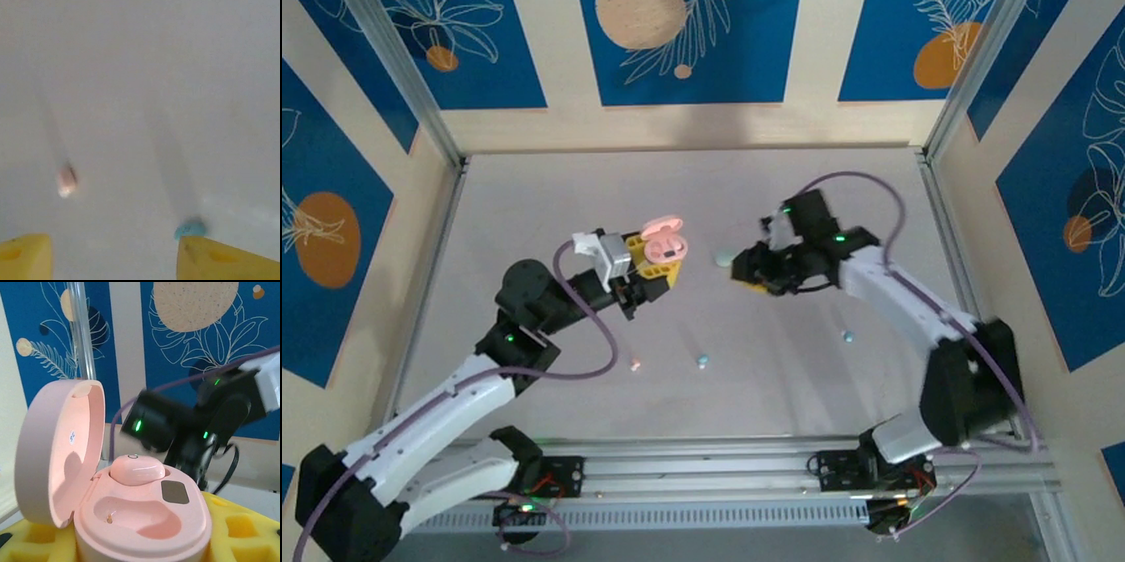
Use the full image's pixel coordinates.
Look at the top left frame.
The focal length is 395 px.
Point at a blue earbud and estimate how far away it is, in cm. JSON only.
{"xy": [192, 227], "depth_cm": 26.2}
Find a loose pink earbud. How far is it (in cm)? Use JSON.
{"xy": [66, 180], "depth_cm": 35.1}
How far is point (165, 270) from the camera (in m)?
0.29
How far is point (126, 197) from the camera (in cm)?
30.8
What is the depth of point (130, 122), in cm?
29.2
